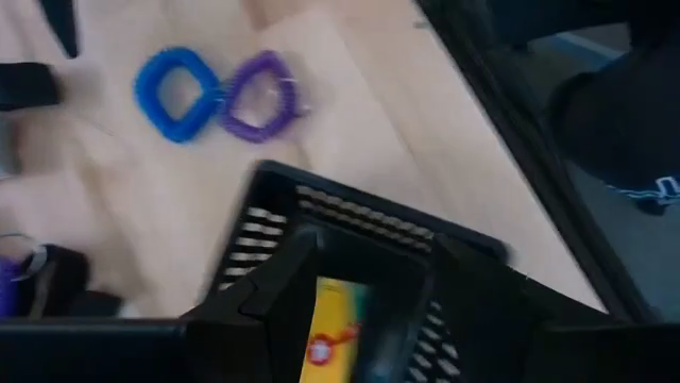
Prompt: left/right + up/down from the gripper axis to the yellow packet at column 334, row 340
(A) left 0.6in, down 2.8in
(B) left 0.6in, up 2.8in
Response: (A)

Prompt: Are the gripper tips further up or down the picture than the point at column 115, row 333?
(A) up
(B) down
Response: (A)

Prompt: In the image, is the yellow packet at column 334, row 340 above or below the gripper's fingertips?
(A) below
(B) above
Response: (A)

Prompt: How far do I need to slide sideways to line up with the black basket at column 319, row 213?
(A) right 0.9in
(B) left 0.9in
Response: (B)

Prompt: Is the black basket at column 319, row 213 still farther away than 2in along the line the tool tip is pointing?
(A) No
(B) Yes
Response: (B)

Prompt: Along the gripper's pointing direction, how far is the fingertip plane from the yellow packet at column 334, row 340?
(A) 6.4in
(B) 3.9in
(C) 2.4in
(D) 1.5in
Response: (D)

